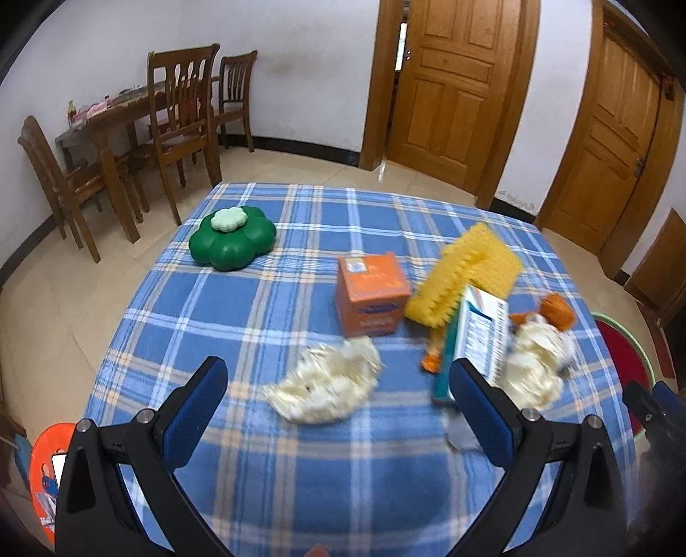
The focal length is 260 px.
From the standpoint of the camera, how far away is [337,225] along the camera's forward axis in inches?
12.29

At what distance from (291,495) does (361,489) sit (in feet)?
0.143

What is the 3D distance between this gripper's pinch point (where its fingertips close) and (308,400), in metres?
0.031

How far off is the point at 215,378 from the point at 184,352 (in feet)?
0.388

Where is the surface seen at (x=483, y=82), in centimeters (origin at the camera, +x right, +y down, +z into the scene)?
(95.8, -134.7, 117.6)

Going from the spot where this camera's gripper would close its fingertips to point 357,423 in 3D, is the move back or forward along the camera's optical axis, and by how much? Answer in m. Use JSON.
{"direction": "forward", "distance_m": 0.029}

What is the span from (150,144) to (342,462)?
1.520 metres

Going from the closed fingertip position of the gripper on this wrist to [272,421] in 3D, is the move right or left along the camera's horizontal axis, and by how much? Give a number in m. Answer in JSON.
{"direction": "left", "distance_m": 0.045}

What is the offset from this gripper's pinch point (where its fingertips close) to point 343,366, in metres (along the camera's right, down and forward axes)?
(0.002, 0.013, 0.014)

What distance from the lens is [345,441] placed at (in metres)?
0.150

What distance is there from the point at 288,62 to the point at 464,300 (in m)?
2.086

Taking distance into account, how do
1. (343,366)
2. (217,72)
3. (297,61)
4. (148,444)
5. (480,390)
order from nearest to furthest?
(148,444) < (480,390) < (343,366) < (297,61) < (217,72)

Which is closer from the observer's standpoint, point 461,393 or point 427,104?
point 461,393

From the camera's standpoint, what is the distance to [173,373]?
6.57 inches

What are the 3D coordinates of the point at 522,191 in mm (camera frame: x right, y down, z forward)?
(1217, -611, 1371)

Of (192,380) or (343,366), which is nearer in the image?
(192,380)

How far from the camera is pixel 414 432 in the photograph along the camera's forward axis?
155mm

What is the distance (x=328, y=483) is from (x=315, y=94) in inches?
80.78

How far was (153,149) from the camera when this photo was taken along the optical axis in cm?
93.0

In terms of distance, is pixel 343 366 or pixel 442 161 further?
pixel 442 161

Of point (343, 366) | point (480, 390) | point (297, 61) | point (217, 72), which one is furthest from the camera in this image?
point (217, 72)

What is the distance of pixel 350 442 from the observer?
5.90 inches

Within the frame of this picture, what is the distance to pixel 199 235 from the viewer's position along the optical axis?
0.791ft

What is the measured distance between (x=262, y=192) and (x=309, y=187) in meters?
0.070

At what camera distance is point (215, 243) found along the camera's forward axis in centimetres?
23.6

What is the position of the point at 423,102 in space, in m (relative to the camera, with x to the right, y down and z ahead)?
(0.613, -1.325, 1.530)

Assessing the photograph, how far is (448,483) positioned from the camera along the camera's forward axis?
12.8cm
